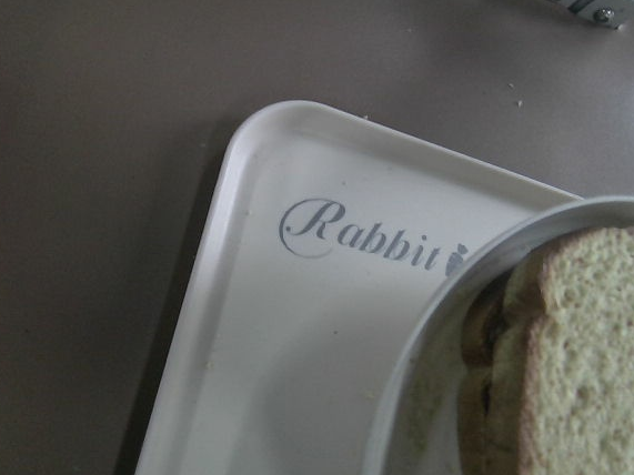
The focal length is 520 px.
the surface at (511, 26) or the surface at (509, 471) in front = the surface at (509, 471)
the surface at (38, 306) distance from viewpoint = 18.9 centimeters
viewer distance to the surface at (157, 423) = 18.8 centimeters
